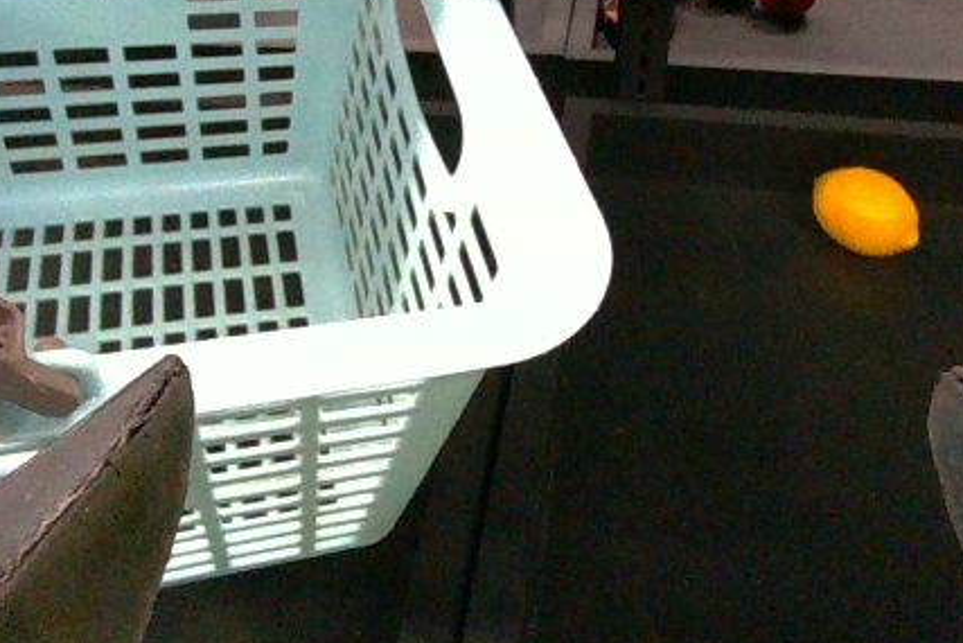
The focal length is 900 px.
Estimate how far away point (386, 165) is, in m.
0.36
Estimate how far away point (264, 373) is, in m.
0.18
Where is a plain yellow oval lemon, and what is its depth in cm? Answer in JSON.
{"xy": [864, 213], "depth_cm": 74.5}
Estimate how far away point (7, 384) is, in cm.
16.4
